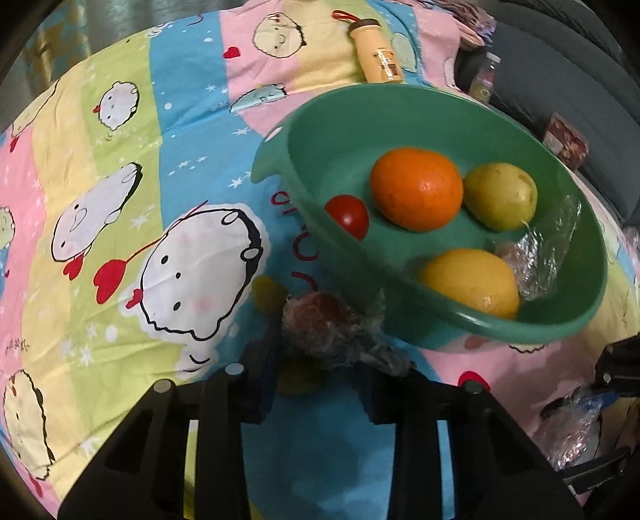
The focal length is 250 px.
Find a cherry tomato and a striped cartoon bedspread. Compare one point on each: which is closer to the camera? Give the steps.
Cherry tomato: at (348, 216), depth ≈ 14.1 cm
Striped cartoon bedspread: at (120, 200), depth ≈ 19.7 cm
Depths: 14.1 < 19.7
Answer: cherry tomato
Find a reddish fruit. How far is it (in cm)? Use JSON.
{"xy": [320, 324], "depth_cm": 10.0}
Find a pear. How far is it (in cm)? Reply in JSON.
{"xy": [500, 196], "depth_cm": 13.5}
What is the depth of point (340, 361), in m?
0.097
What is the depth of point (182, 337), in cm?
12.4
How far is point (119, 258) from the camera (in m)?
0.156
